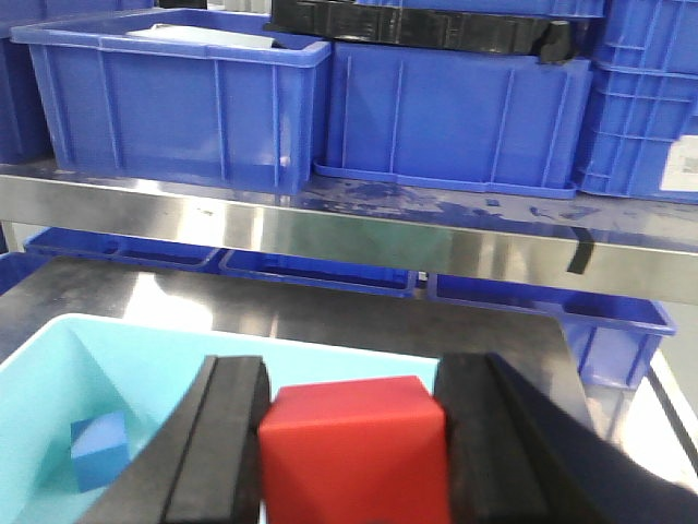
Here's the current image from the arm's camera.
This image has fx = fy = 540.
**Which way across the photo must the white label be dragged so that it reaches the red cube at <354, 450>? Answer right or left.**
left

**For a robot that picked up the blue crate at <459, 120>, which way would it carry it to reach the red cube at <354, 450>, left or right in the frame?**
left

**Would carrying the blue crate at <459, 120> to the red cube at <354, 450> move it farther from the camera or closer to the camera?**
closer

**The white label is fixed in place. Closer to the camera or farther from it: which way does the red cube at <354, 450> have to go to reach it?**
farther

**Estimate the width of the blue crate at <459, 120>: is it above 33 cm? (yes/no)**
no

**Toward the white label in the image: is the red cube at <354, 450> moved up or down?**
up

**The blue crate at <459, 120> remains still. In the picture, must the red cube at <354, 450> travel down or up to get to it?**
up

